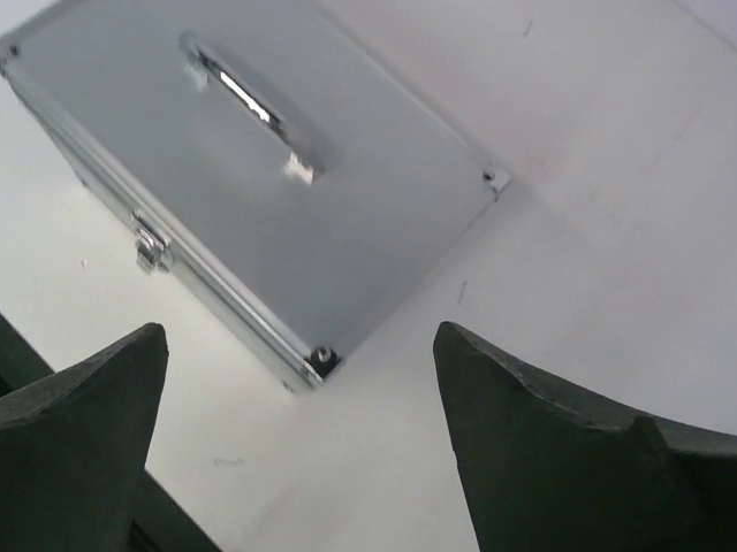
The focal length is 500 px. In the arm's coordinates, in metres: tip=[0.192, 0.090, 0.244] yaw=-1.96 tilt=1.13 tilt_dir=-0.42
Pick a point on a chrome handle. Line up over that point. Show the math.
Chrome handle: pixel (303, 166)
Where the gripper would land: (287, 357)
Error right in the image ≈ 0.008 m
Error up in the image ≈ 0.097 m
Image right, in the arm's axes = (cos(yaw), sin(yaw)) = (cos(-1.96), sin(-1.96)) = (-0.379, -0.925)
Image up, in the arm's axes = (-sin(yaw), cos(yaw)) = (0.925, -0.379)
Move = error right · image right + error up · image up = 0.008 · (-0.379, -0.925) + 0.097 · (0.925, -0.379) = (0.087, -0.044) m
Goal = tip + move = (0.192, 0.090) + (0.087, -0.044) = (0.279, 0.046) m
Length of the move = √(0.087² + (-0.044)²) = 0.097 m
Lined up before moving (within 0.02 m)? 0.097 ≥ 0.02, so no
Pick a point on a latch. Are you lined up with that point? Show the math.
Latch: pixel (153, 244)
Where the gripper would land: (287, 357)
Error right in the image ≈ -0.075 m
Error up in the image ≈ 0.065 m
Image right, in the arm's axes = (cos(yaw), sin(yaw)) = (cos(-1.96), sin(-1.96)) = (-0.379, -0.925)
Image up, in the arm's axes = (-sin(yaw), cos(yaw)) = (0.925, -0.379)
Move = error right · image right + error up · image up = -0.075 · (-0.379, -0.925) + 0.065 · (0.925, -0.379) = (0.089, 0.045) m
Goal = tip + move = (0.192, 0.090) + (0.089, 0.045) = (0.281, 0.135) m
Length of the move = √(0.089² + 0.045²) = 0.100 m
Lined up (within 0.02 m)? 0.100 ≥ 0.02, so no
